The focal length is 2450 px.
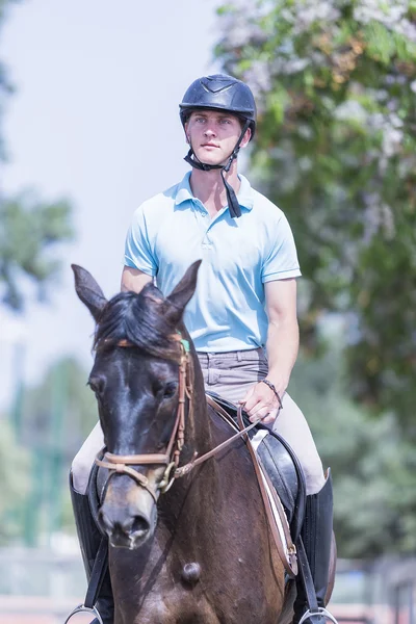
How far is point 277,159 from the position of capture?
42.0 metres

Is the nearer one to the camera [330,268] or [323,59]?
[323,59]

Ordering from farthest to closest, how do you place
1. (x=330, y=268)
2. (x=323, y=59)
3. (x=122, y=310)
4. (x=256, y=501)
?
(x=330, y=268) → (x=323, y=59) → (x=256, y=501) → (x=122, y=310)

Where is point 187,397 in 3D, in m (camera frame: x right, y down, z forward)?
(-0.09, 0.36, 10.34)

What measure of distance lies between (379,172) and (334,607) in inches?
321

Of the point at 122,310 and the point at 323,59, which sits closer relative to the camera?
the point at 122,310

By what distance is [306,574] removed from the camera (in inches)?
502

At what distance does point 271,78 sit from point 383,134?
1.48 meters

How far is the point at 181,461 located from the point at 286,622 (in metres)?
2.93

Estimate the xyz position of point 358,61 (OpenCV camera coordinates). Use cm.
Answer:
(160, -267, 2614)

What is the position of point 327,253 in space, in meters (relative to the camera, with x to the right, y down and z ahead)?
(1.99, -0.98, 41.03)

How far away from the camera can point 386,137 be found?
27797mm

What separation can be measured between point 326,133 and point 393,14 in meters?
10.7

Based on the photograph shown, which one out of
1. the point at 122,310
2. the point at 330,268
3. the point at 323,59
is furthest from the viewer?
the point at 330,268

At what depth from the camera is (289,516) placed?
41.5ft

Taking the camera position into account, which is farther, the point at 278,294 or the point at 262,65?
the point at 262,65

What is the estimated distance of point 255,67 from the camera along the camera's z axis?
27297mm

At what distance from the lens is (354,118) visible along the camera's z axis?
3341 centimetres

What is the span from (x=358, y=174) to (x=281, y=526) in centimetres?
2182

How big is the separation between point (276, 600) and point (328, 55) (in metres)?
15.0

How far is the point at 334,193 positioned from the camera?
145 ft

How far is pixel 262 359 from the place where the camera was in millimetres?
12852

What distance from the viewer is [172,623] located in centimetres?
1083
